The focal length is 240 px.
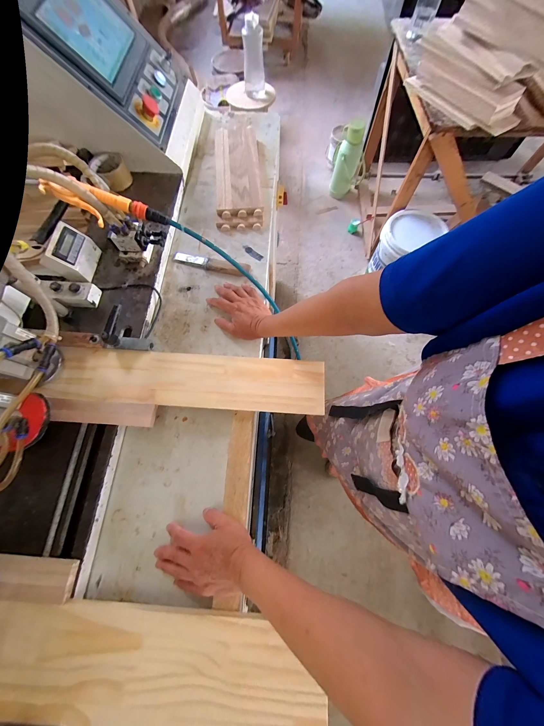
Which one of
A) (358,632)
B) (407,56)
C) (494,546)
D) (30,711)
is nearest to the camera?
(494,546)

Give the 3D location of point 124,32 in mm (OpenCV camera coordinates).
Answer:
(-345, -772, 560)

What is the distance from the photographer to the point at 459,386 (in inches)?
7.87

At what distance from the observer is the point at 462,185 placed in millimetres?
1171

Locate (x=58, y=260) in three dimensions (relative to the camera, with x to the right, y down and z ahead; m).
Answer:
(-0.420, -0.201, 0.471)

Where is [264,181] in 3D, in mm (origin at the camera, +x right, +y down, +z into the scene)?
(-22, -504, 668)

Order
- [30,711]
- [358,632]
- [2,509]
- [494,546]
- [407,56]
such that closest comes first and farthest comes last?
[494,546] → [358,632] → [30,711] → [2,509] → [407,56]

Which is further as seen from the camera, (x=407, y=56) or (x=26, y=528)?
(x=407, y=56)

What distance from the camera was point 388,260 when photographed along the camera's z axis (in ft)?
4.186

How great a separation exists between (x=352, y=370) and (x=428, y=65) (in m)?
1.236

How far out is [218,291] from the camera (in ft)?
1.782

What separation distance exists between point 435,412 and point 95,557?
0.547m

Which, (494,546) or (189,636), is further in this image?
(189,636)

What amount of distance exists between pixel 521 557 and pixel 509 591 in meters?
0.025

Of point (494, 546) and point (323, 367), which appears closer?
point (494, 546)

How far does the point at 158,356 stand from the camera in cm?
46.0

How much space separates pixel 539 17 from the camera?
678mm

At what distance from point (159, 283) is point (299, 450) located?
983 mm

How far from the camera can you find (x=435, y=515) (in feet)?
0.715

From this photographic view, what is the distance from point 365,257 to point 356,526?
1.530 meters

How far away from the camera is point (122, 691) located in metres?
0.308

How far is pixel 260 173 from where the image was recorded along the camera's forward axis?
0.659m

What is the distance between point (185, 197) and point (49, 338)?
50.4cm
